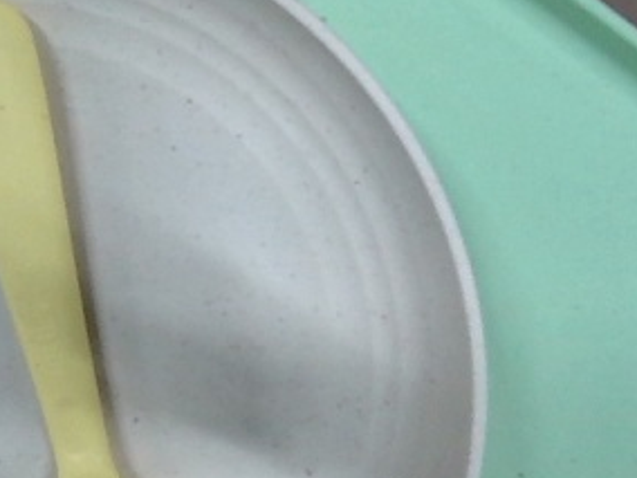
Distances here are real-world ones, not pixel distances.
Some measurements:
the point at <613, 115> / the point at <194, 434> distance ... 11.7 cm.
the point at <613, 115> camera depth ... 19.6 cm.
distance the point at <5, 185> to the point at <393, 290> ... 8.6 cm.
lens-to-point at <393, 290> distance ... 19.2 cm.
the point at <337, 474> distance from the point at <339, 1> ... 10.5 cm.
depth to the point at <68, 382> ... 18.6 cm.
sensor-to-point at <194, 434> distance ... 19.5 cm.
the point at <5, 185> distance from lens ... 17.6 cm.
